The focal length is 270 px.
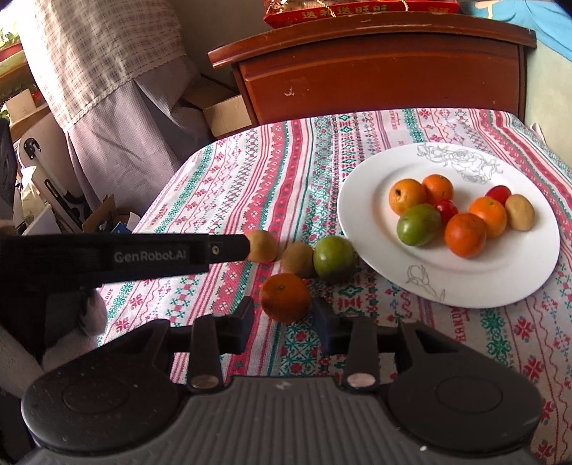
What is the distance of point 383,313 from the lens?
15.6 cm

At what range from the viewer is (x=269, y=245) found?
8.21 inches

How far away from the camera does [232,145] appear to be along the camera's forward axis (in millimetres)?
389

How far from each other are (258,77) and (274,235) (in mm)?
252

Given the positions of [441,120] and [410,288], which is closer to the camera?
[410,288]

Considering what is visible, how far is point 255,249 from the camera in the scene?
20.7 cm

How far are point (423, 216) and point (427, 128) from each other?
0.208 m

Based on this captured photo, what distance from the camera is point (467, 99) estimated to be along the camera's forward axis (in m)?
0.281

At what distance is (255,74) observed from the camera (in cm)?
32.9

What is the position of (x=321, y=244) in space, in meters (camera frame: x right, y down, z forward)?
(0.026, 0.002, 0.181)

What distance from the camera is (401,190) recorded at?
189 millimetres

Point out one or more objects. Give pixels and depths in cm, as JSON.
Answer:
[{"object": "white plate", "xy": [464, 285], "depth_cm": 13.8}, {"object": "orange", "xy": [286, 297], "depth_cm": 13.7}, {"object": "green fruit", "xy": [335, 257], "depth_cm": 17.2}]

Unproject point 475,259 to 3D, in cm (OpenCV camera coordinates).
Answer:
(13.7, 1.3, 15.3)

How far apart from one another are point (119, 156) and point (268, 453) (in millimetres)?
618

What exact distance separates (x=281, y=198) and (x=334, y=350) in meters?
0.202

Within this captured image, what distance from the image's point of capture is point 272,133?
0.371 metres

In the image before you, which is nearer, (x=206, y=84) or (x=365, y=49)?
(x=365, y=49)

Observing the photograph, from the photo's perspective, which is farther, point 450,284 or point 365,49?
point 365,49
